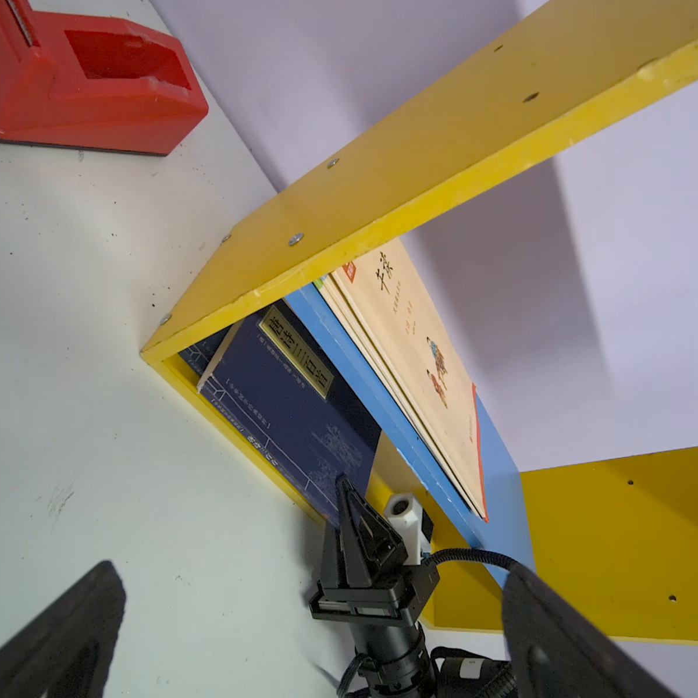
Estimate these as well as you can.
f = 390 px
[request] Suppose the red tape dispenser gets nudged to the right in the picture; would it end up more centred?
[reply] yes
[request] If the navy book at pixel [272, 384] is handed over to where the red tape dispenser sits, which way does it travel in the image, left or right?
[reply] left
[request] When laying out callouts, which side of the cream book at pixel [373, 292], left or right, is nearer the gripper?
[reply] left
